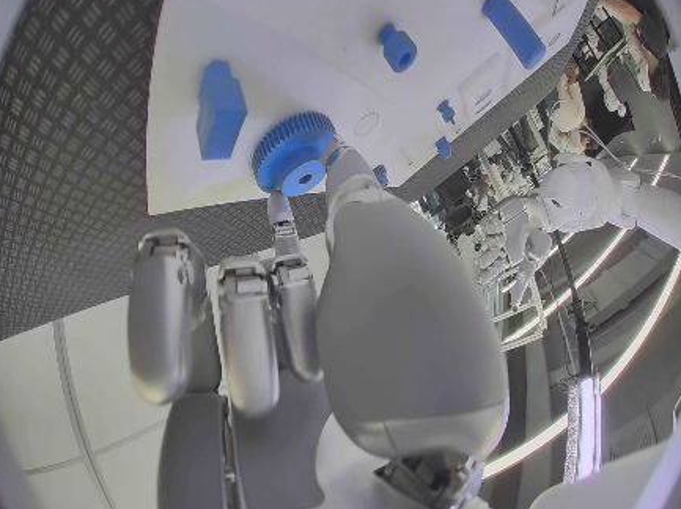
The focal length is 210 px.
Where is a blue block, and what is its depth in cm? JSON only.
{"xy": [220, 99], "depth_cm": 5.7}
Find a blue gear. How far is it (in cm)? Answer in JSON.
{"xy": [290, 159], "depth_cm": 12.0}
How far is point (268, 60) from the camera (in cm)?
7.6
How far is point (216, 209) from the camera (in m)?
0.16
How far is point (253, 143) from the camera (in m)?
0.12
